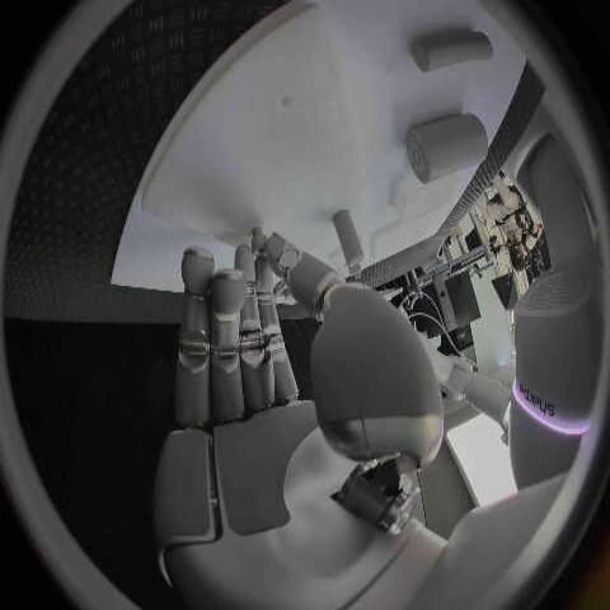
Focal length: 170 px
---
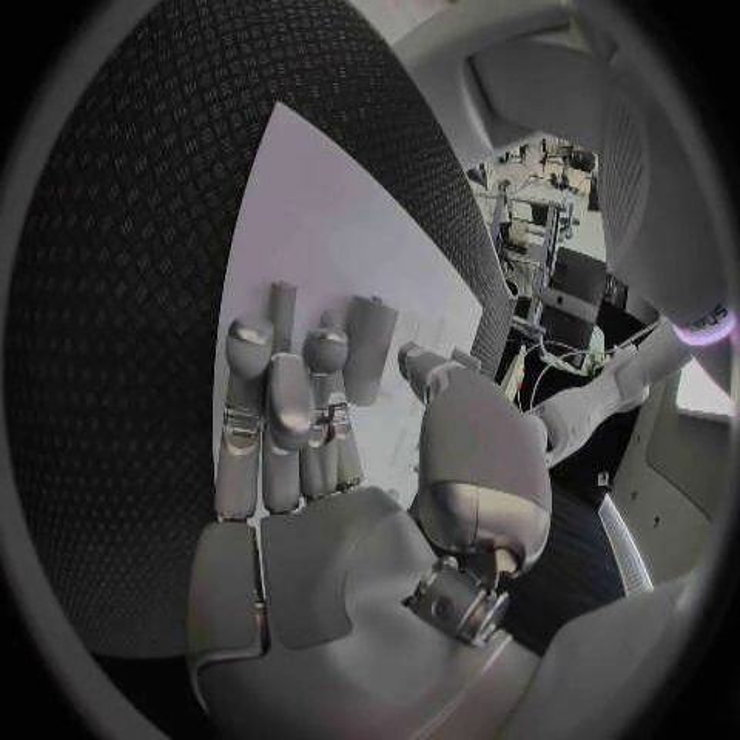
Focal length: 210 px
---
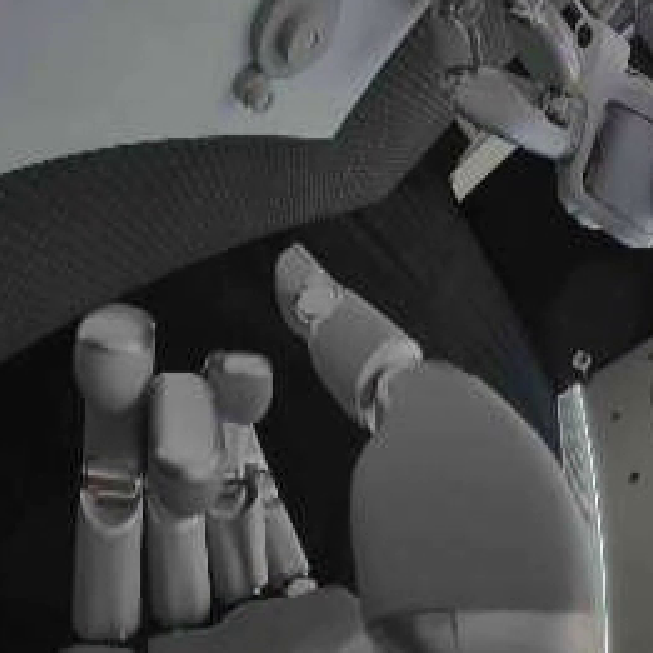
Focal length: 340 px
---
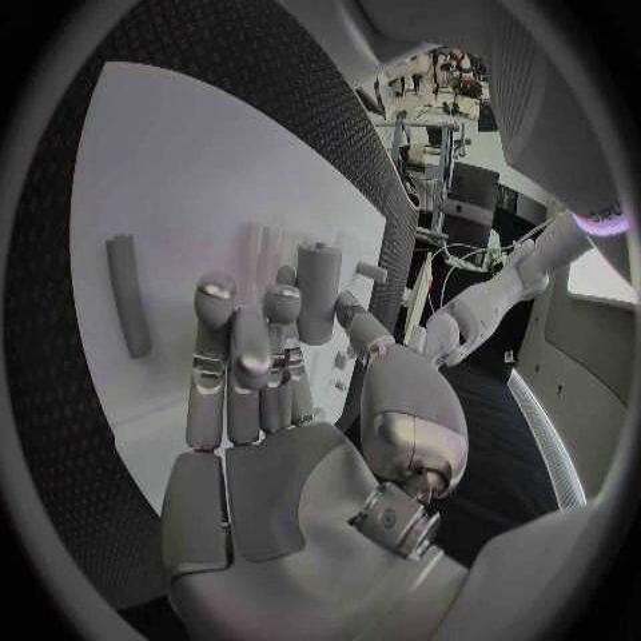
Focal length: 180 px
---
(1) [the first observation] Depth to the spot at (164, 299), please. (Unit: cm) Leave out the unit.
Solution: 18.5
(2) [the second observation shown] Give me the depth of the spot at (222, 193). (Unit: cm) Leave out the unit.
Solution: 7.5
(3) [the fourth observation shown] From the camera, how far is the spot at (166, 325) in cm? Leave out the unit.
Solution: 8.7
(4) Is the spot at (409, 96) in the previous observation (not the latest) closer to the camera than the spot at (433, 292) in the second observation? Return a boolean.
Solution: False
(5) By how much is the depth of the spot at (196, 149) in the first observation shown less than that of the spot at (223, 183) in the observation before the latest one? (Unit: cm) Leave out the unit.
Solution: 22.0
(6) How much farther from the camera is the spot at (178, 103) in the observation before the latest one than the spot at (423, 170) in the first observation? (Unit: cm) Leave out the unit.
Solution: 8.5
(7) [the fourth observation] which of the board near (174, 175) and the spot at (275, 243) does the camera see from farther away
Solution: spot at (275, 243)
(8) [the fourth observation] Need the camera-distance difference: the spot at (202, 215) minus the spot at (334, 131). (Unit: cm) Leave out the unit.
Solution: -6.0
